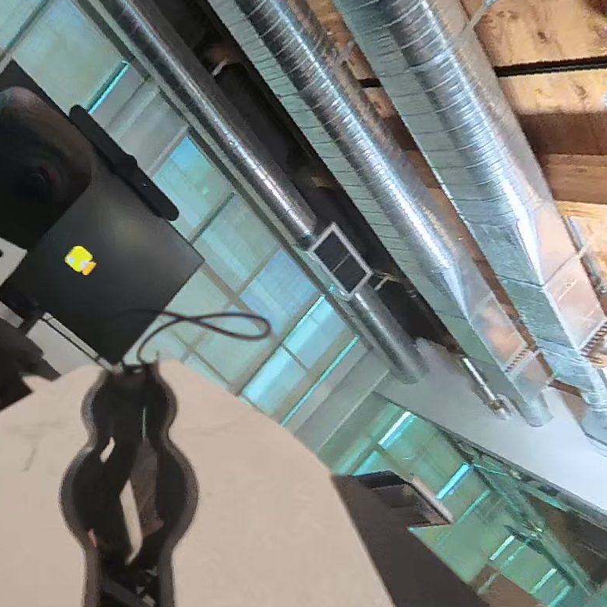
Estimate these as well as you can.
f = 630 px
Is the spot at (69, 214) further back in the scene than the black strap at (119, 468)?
yes
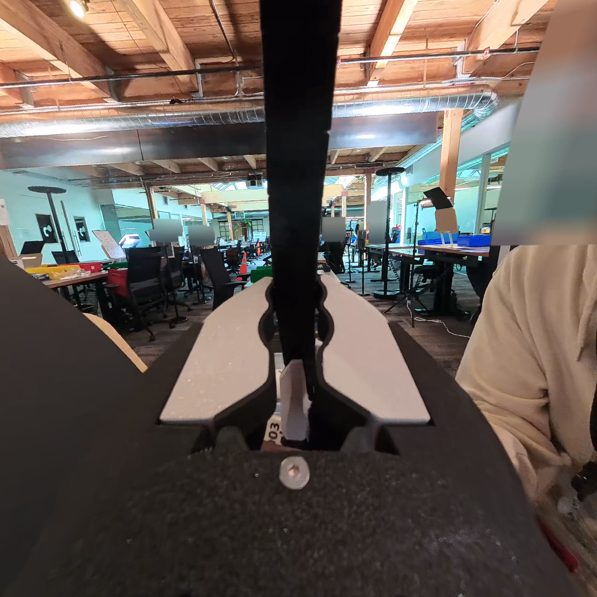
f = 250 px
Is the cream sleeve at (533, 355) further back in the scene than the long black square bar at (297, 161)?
yes
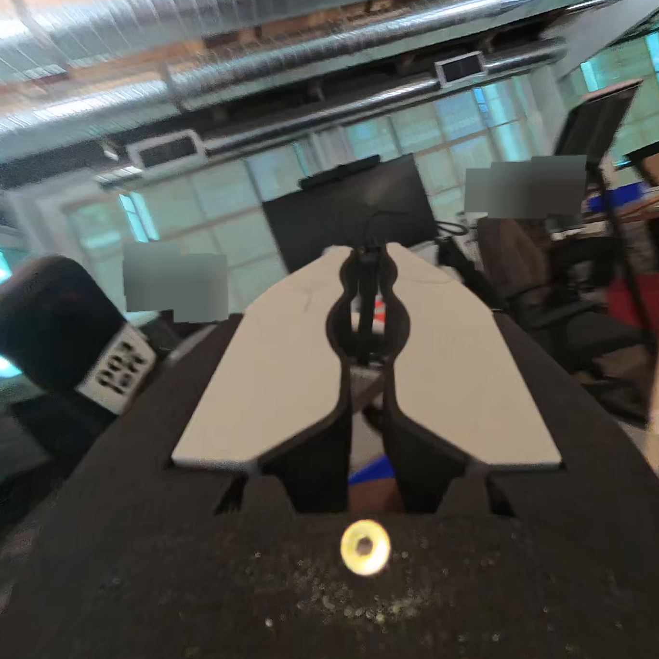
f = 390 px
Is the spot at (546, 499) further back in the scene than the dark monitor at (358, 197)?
no
